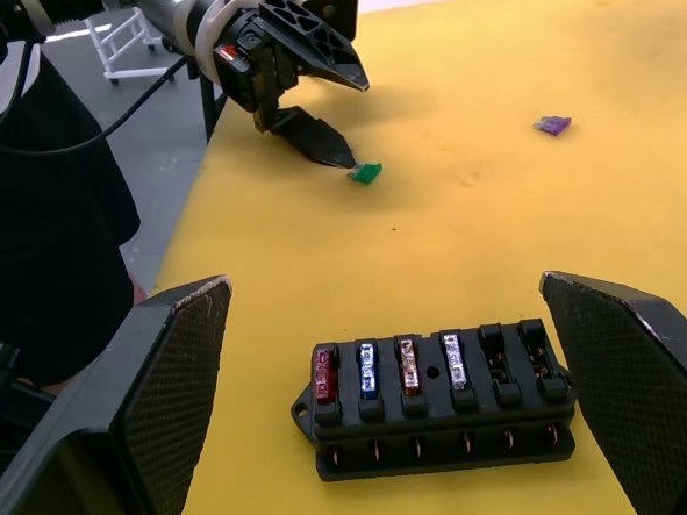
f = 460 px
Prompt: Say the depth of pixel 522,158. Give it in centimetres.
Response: around 27.8 cm

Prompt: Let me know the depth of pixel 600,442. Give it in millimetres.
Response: around 83 mm

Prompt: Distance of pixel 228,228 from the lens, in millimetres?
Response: around 277 mm

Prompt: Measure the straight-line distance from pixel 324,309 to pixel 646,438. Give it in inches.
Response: around 6.4 in

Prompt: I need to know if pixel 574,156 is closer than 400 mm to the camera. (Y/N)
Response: Y

